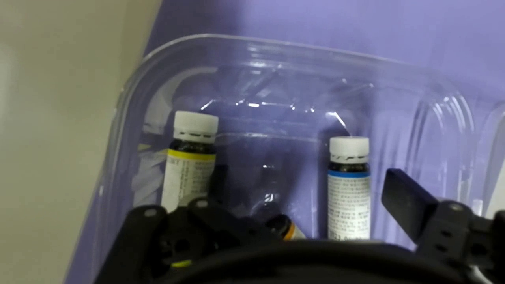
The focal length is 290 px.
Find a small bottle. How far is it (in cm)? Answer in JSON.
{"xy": [349, 147], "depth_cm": 16.8}
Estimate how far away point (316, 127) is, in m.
0.185
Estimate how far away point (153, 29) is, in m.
0.157
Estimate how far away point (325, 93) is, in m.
0.186
